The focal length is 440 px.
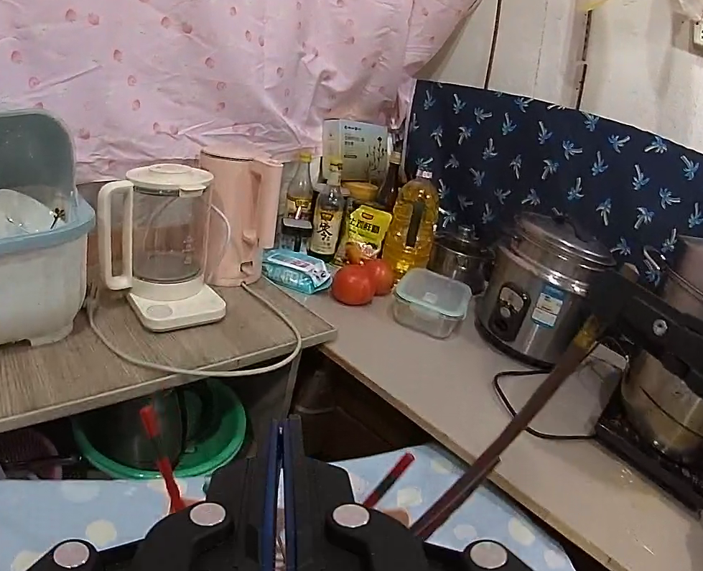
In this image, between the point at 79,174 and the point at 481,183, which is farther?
the point at 481,183

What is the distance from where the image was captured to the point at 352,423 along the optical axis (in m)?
0.894

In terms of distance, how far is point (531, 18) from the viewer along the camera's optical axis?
102.1 centimetres

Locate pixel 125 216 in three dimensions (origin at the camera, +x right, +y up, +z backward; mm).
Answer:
(-330, 107, -587)

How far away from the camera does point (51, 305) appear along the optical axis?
48.1cm

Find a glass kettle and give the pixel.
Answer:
(165, 249)

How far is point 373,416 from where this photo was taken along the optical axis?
841 mm

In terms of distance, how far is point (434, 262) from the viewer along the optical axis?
3.581 ft

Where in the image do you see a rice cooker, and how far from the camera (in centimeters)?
[542, 289], 77.4 centimeters

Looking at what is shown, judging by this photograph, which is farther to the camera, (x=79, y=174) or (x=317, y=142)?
(x=317, y=142)

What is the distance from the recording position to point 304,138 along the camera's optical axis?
42.33 inches

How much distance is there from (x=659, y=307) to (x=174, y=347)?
1.939 ft

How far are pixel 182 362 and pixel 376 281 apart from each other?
486 mm

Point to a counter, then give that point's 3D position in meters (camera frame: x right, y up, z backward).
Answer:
[495, 421], at (0.234, -0.209, -0.651)

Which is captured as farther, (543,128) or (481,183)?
(481,183)

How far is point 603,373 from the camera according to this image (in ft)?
2.917

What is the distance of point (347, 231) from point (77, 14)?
0.769 meters

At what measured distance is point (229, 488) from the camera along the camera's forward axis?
88mm

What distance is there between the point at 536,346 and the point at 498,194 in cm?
48.3

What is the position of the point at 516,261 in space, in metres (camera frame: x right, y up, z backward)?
(0.319, 0.048, -0.810)

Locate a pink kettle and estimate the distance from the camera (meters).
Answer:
[240, 220], 0.755 meters
